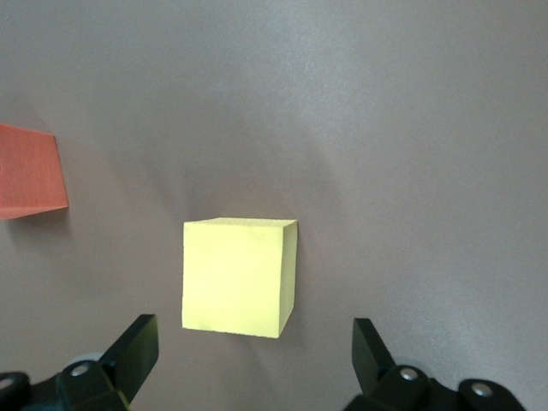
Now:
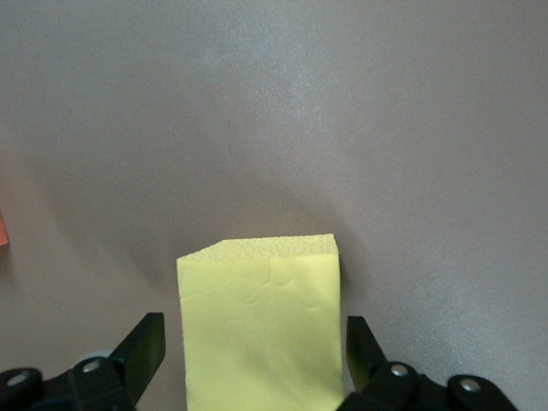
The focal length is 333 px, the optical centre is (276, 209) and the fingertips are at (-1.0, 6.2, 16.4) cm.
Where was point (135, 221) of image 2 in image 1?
[159, 198]
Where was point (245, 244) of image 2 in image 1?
[232, 220]
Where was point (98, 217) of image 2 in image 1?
[133, 194]
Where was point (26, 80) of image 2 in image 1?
[91, 90]
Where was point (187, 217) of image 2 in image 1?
[196, 199]
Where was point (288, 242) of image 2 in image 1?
[260, 221]
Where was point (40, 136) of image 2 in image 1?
[98, 132]
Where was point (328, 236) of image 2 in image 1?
[291, 221]
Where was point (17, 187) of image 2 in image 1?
[78, 167]
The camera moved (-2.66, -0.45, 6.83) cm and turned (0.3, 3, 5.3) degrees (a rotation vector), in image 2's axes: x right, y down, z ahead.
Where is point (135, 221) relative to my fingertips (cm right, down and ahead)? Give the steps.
Same point in image 1: (159, 198)
Lens distortion: small, but there's too little parallax to triangulate reliably
Estimated depth ~ 18.9 cm
Right of the camera = (x - centre x) * depth / focal length = (135 - 276) * 18.9 / 333 = -8.0 cm
Down from the camera = (y - centre y) * depth / focal length = (221 - 209) * 18.9 / 333 = 0.7 cm
From the fingertips = (right, down, depth) - fingertips = (-8.0, 0.7, 18.9) - (-1.0, 6.2, 16.4) = (-7.0, -5.5, 2.5) cm
Would the fingertips close on that exact spot? no
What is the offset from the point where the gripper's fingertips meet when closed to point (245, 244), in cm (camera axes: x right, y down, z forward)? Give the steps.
Same point in image 1: (232, 220)
Lens distortion: small
Corrected for the turn = (232, 220) rotated by (-0.3, -3, -5.3) degrees = (215, 227)
Shift in x = 215 - 245 = -30 px
Pixels from centre = 215 - 276 = -61 px
Depth = (focal length * move right - pixels from centre * move ahead) / shift = (333 * (-2.66) - (-61) * 6.83) / (-30) = (-885.78 - (-416.63)) / (-30) = -469.15 / (-30) = 15.6 cm
Right of the camera = (x - centre x) * depth / focal length = (245 - 276) * 15.6 / 333 = -1.5 cm
Down from the camera = (y - centre y) * depth / focal length = (244 - 209) * 15.6 / 333 = 1.6 cm
From the fingertips = (right, down, depth) - fingertips = (-1.5, 1.6, 15.6) - (-1.0, 6.2, 16.4) = (-0.5, -4.6, -0.8) cm
Would the fingertips close on that exact spot? no
